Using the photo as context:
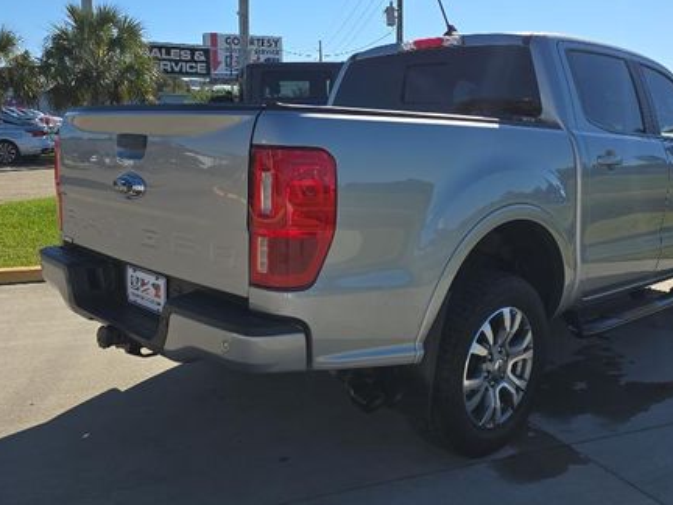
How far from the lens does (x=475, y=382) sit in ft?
10.9

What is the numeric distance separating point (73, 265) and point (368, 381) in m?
1.57

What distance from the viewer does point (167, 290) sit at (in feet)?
10.3

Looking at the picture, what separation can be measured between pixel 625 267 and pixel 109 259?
9.69ft

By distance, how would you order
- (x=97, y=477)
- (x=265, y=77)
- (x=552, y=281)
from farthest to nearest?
(x=265, y=77), (x=552, y=281), (x=97, y=477)

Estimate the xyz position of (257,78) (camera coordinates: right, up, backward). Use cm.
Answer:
(-106, 234, -959)

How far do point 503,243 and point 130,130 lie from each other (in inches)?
76.4

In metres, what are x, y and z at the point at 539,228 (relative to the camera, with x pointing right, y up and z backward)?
(1.01, 0.12, -3.56)

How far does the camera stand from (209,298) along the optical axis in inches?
113

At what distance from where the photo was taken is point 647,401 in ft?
13.6

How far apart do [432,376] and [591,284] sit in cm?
142

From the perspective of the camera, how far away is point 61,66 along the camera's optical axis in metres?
22.3

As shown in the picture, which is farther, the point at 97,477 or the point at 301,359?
the point at 97,477

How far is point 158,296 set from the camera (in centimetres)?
319

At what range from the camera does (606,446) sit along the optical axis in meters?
3.57

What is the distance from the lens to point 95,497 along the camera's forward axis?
3.05 metres

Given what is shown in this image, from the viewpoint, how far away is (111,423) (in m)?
3.76

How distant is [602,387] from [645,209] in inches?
43.5

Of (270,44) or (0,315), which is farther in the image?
(270,44)

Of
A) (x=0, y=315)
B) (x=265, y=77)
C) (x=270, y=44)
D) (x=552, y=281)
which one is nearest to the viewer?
(x=552, y=281)

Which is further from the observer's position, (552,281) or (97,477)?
(552,281)

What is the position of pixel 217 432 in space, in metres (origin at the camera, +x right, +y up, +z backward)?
(-0.61, -0.92, -3.68)

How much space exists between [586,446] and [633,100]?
7.22 ft
